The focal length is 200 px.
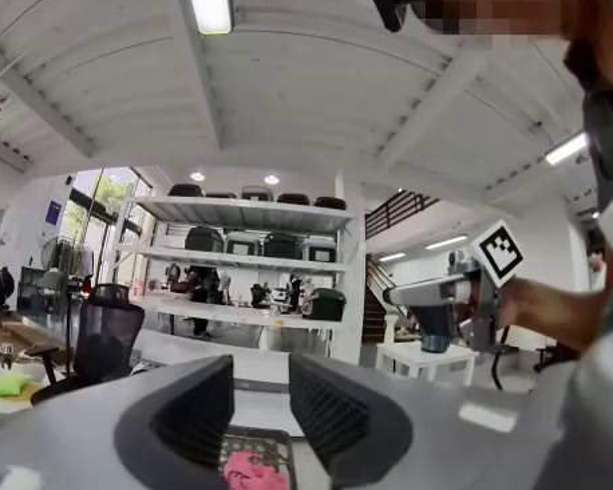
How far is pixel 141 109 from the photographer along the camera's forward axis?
143.5cm

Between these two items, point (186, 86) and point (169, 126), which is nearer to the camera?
point (186, 86)

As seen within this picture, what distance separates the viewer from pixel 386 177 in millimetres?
2492

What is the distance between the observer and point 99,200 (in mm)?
3688

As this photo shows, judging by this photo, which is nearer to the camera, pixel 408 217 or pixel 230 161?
pixel 230 161

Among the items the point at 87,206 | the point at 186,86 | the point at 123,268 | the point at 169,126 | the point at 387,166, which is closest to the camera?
the point at 186,86

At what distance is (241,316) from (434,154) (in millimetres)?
2851

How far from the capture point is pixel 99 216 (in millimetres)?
3759

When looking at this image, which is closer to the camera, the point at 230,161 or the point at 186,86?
the point at 186,86

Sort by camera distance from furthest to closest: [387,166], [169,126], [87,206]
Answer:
1. [87,206]
2. [387,166]
3. [169,126]

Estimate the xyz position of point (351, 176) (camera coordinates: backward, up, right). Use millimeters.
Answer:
(-2329, 797, 533)

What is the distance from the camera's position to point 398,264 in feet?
22.976

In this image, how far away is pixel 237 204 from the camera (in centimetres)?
143.2

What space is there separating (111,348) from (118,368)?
14.2cm

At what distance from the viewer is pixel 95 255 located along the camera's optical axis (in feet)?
12.061

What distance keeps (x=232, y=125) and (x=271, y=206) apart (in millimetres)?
1213

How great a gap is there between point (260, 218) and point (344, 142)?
1371 millimetres

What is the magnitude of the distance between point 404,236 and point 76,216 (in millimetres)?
8342

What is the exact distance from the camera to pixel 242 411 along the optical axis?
1293 mm

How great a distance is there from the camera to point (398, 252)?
21.978 ft

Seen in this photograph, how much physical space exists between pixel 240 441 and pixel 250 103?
7.882ft

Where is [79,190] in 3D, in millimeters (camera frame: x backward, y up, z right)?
(-2880, 1456, -5273)

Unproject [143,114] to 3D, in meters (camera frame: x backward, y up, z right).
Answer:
(-1.517, 1.468, -1.653)
